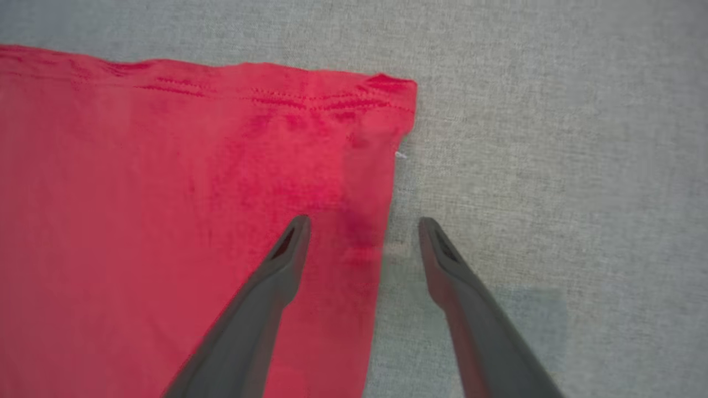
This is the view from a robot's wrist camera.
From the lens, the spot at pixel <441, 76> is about 5.3 inches away.
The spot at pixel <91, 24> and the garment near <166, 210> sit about 4.9 inches from each other.
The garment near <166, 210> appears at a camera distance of 5.5 inches.
